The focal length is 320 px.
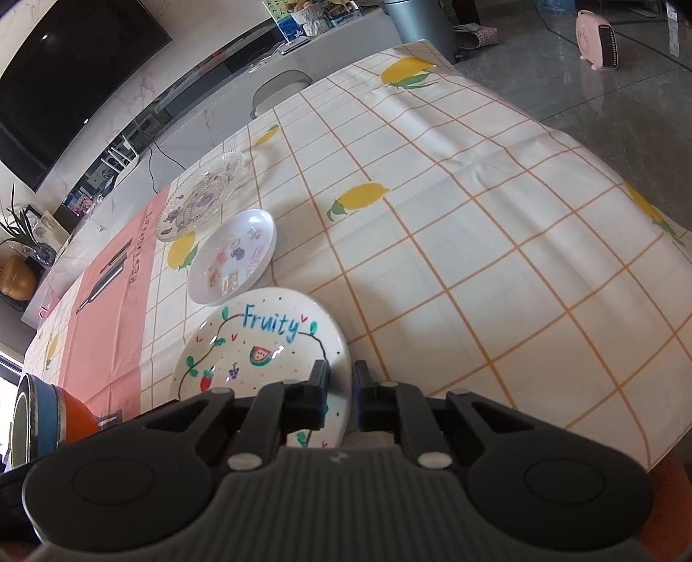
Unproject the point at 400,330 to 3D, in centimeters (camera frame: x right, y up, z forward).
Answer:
(3.3, -2.2, 17.4)

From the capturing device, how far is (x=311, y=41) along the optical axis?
1119mm

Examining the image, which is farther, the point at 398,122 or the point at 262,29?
the point at 262,29

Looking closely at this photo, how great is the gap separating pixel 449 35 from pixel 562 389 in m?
1.477

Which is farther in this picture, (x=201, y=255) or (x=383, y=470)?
(x=201, y=255)

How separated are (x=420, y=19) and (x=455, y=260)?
134.1 centimetres

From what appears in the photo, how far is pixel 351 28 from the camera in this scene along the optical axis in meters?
1.089

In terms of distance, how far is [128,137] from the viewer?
1324mm

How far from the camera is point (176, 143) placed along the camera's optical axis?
1273mm

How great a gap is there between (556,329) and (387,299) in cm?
9.7

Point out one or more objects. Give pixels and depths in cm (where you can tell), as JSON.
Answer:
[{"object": "checked tablecloth", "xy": [476, 260], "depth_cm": 17.4}, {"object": "clear glass plate", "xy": [203, 195]}, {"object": "white shallow bowl", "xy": [234, 255], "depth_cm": 27.1}]

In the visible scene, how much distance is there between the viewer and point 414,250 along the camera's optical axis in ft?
0.645

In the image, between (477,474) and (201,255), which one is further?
(201,255)

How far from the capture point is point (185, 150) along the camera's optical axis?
131.7 cm

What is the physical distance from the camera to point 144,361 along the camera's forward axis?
268 mm

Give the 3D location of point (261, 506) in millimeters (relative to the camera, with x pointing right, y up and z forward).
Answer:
(-13, -35, 43)

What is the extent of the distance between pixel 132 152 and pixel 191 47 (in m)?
0.634

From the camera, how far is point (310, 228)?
25.2cm
